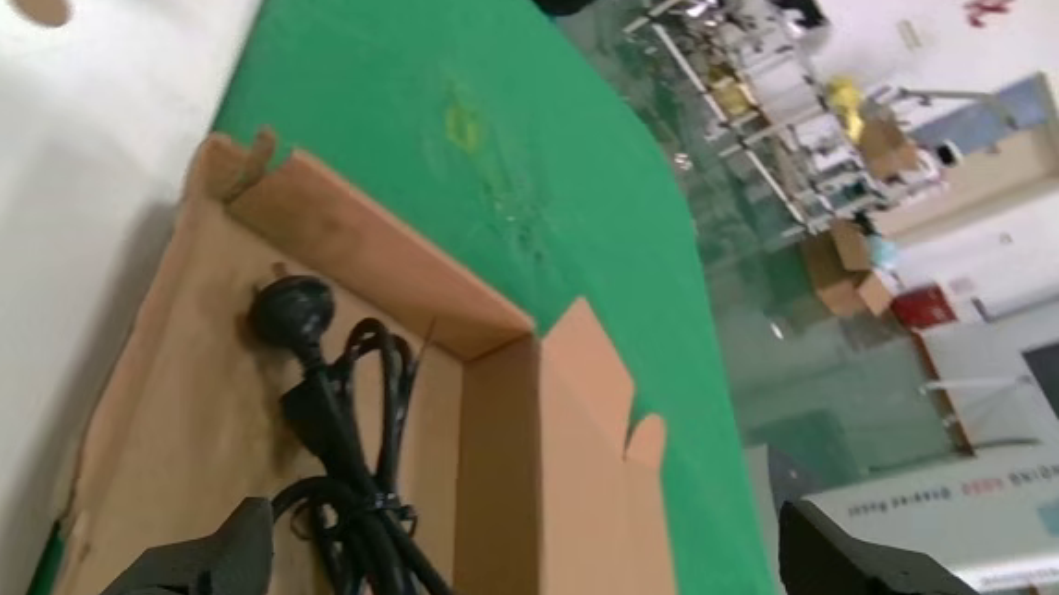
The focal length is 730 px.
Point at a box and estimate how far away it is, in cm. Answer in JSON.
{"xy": [847, 285], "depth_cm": 486.0}
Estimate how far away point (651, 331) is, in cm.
66.0
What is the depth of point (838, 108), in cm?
430.9
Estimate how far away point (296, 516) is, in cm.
29.8
